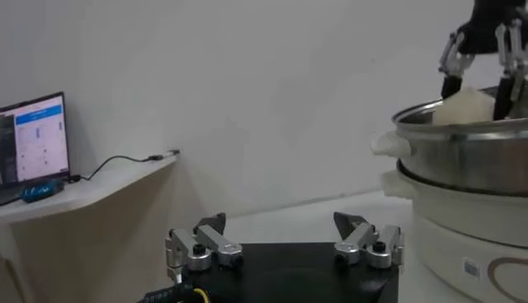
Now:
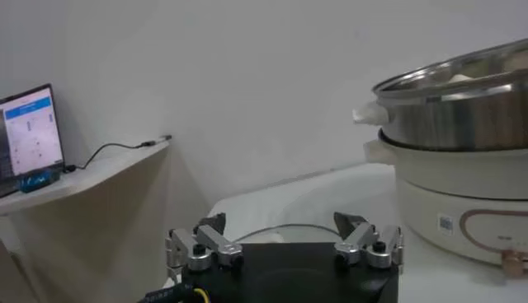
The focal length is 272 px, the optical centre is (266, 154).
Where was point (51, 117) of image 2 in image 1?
[61, 125]
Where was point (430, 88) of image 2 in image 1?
[455, 125]
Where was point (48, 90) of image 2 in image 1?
[60, 98]
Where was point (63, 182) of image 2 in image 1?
[67, 194]
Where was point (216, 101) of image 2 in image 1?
[227, 119]
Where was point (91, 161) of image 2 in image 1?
[97, 173]
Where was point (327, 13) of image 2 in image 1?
[343, 38]
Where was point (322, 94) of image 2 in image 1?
[335, 118]
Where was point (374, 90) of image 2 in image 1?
[394, 119]
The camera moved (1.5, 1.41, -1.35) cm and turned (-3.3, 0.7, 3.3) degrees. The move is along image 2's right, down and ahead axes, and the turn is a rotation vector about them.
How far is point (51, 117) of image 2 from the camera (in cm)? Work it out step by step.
In image 1: (61, 125)
Lens distortion: small
Corrected for the turn = (61, 125) rotated by (3.3, -0.7, -3.3) degrees = (53, 121)
Parallax in y = 121 − 117 = 4 px, too small to triangulate
Depth ≈ 73.9 cm
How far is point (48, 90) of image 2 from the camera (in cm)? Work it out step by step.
In image 1: (60, 98)
Lens distortion: small
Corrected for the turn = (60, 98) rotated by (3.3, -0.7, -3.3) degrees = (49, 93)
Parallax in y = 93 − 90 = 3 px, too small to triangulate
Depth ≈ 74.0 cm
